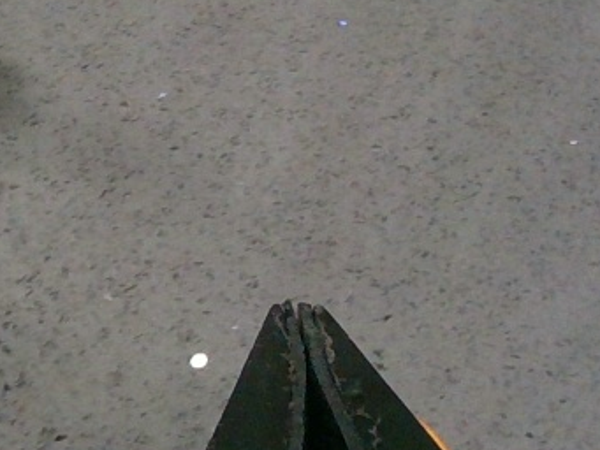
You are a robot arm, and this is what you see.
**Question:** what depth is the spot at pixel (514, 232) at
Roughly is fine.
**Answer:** I'd estimate 0.28 m.

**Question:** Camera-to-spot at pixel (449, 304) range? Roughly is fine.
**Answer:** Estimated at 0.25 m.

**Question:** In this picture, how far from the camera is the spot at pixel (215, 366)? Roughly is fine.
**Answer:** Roughly 0.22 m from the viewpoint.

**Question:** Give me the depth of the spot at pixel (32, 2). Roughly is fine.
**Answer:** Approximately 0.31 m.

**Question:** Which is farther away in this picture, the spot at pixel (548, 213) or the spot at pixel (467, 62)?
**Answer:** It's the spot at pixel (467, 62).

